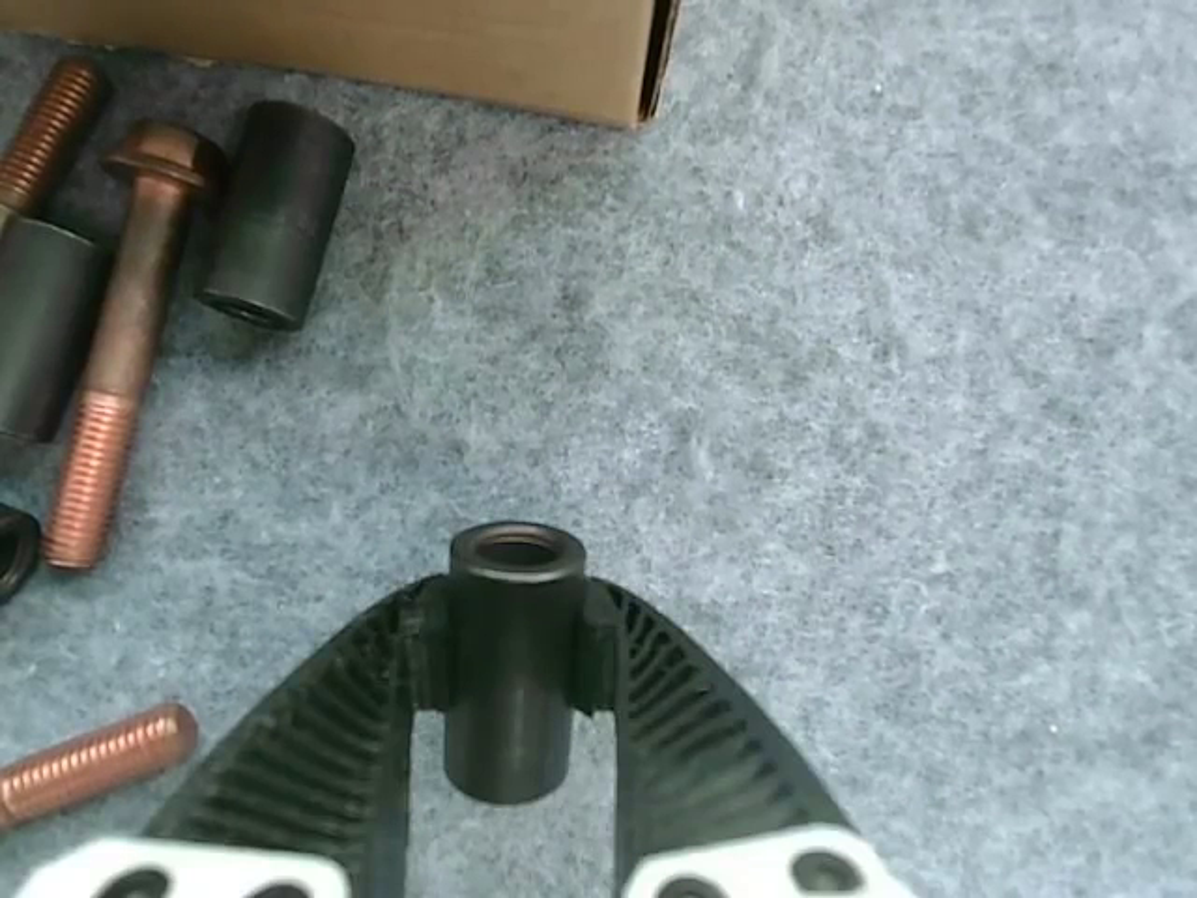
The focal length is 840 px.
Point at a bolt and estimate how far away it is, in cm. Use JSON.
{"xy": [122, 337], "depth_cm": 14.4}
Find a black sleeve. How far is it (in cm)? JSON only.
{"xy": [509, 732], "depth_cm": 11.7}
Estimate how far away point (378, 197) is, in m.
0.16
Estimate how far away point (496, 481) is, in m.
0.15
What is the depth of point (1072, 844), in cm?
14.6
